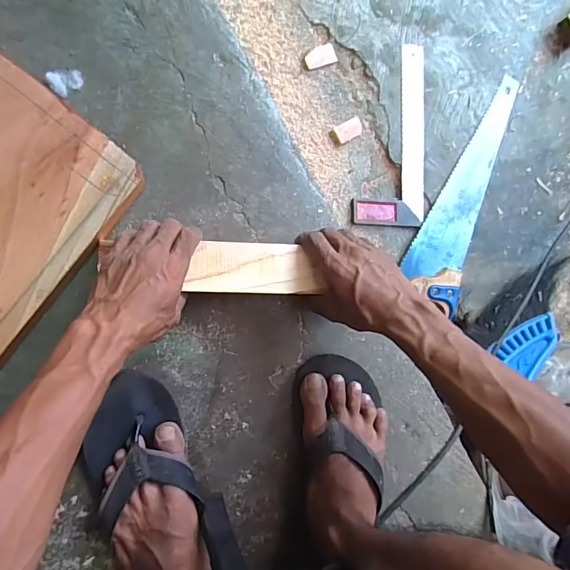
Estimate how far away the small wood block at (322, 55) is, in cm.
69.2
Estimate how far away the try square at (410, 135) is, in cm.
70.6
